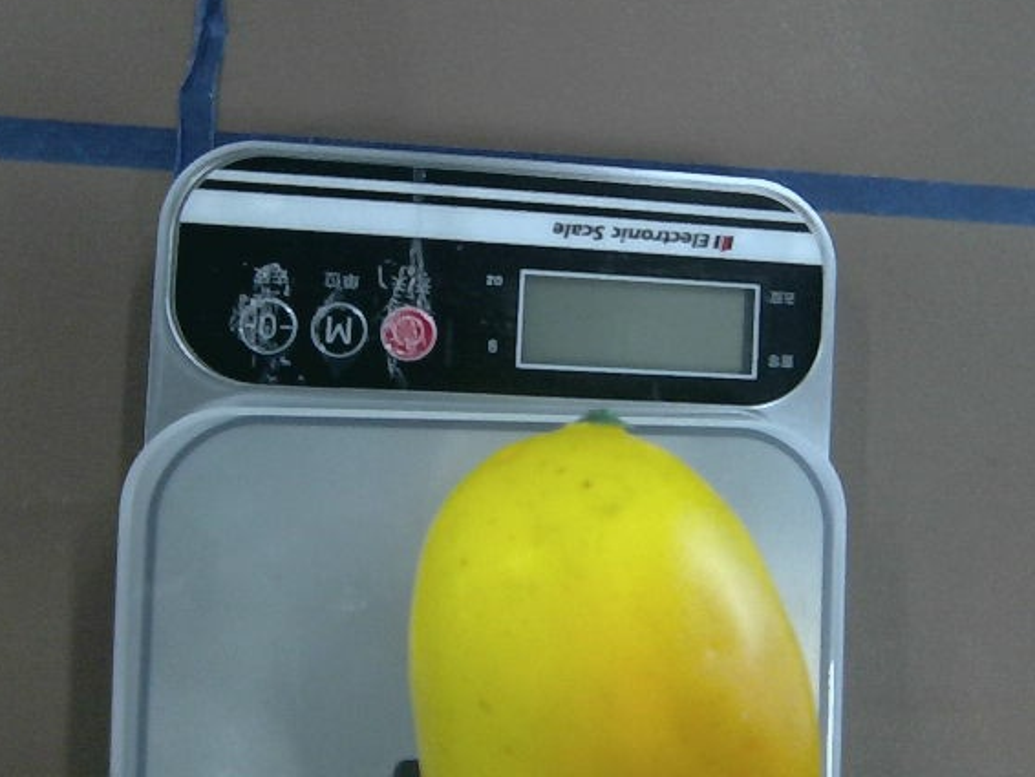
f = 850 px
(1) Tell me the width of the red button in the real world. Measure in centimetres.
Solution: Best guess: 1.1 centimetres.
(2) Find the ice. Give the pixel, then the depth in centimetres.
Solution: This photo doesn't show any ice.
